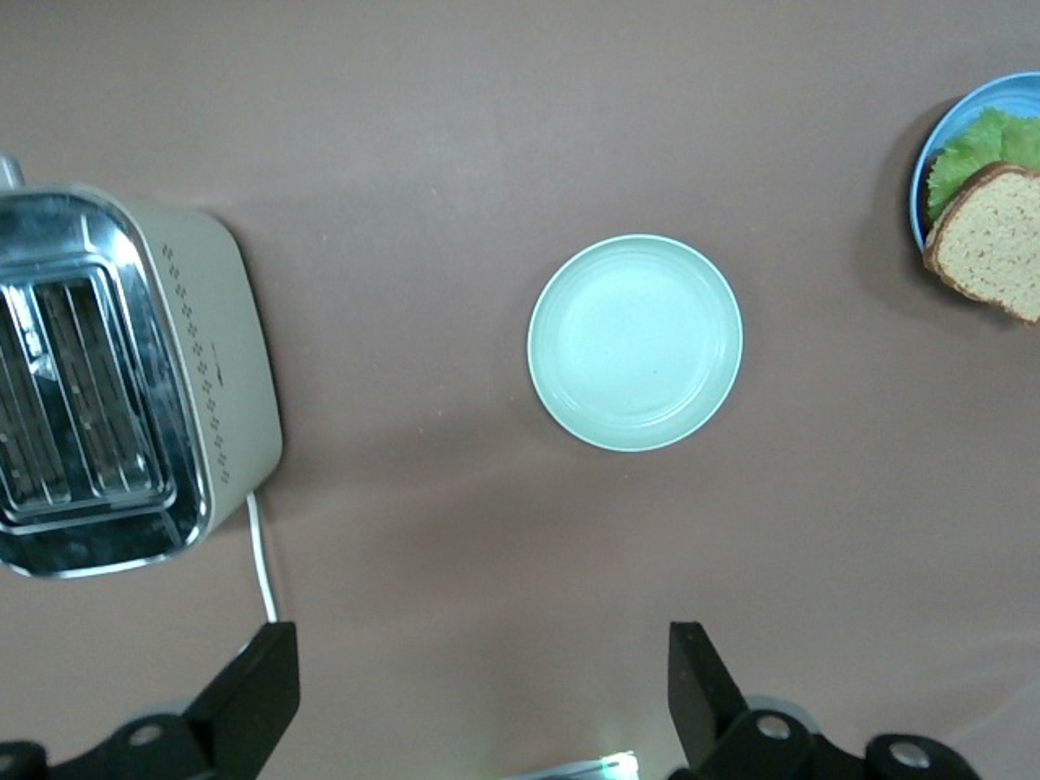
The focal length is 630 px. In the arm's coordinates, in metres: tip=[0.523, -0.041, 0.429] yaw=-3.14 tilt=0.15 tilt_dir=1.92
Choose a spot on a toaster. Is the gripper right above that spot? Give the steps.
Toaster: pixel (142, 431)
Going straight down, the gripper lands at: (490, 358)
Error right in the picture ≈ -0.224 m
Error up in the picture ≈ -0.010 m
Picture right, in the arm's axes = (cos(yaw), sin(yaw)) = (cos(-3.14), sin(-3.14)) = (-1.000, -0.002)
Picture up, in the arm's axes = (-sin(yaw), cos(yaw)) = (0.002, -1.000)
Move = error right × picture right + error up × picture up = -0.224 × (-1.000, -0.002) + (-0.010) × (0.002, -1.000) = (0.224, 0.010) m
New position = tip + move = (0.523, -0.041) + (0.224, 0.010) = (0.747, -0.031) m
Distance to move = √(0.224² + 0.010²) = 0.224 m
Lined up (within 0.02 m)? 0.224 ≥ 0.02, so no
